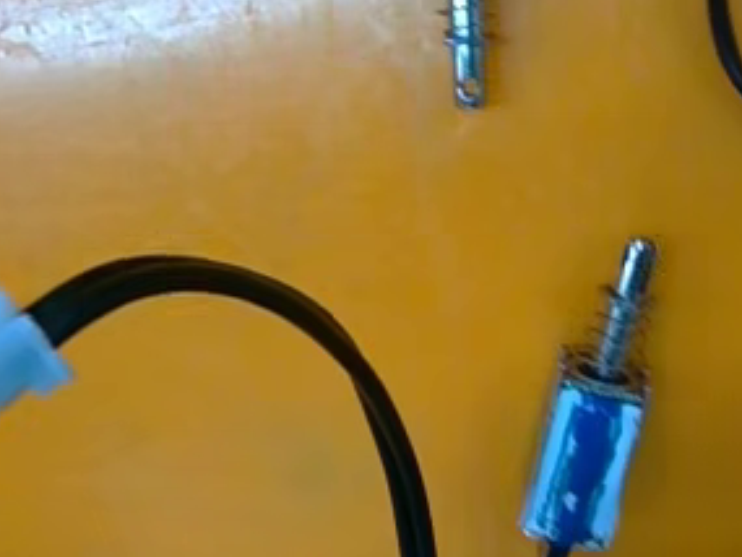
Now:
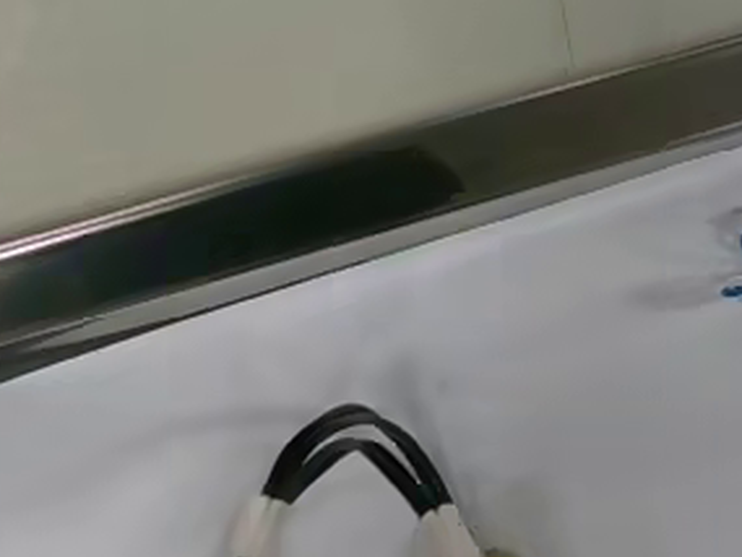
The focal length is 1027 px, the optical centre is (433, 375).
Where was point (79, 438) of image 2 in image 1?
out of view
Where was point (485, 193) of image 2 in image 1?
out of view
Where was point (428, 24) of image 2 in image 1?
out of view
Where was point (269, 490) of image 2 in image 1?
out of view
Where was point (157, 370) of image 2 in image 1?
out of view
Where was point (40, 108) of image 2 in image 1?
out of view
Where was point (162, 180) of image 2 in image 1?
out of view
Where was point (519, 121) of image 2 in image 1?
out of view
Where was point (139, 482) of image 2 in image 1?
out of view
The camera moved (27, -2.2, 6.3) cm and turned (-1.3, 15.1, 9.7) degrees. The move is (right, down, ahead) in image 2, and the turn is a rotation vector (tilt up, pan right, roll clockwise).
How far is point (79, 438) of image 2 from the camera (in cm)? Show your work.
Match in image 1: out of view, so can't triangulate
Depth ≈ 16.2 cm
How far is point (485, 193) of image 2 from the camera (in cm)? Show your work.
Match in image 1: out of view, so can't triangulate
Depth ≈ 13.2 cm
